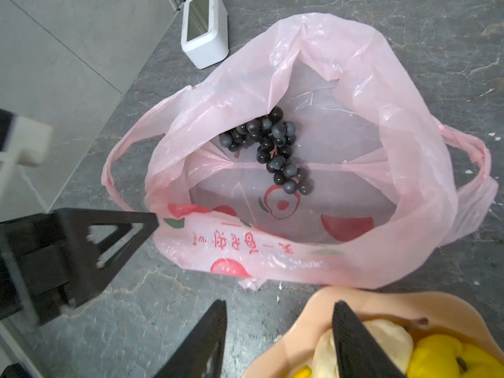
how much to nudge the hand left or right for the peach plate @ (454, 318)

right by 13.6 centimeters

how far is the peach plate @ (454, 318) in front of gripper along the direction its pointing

4.1 centimeters

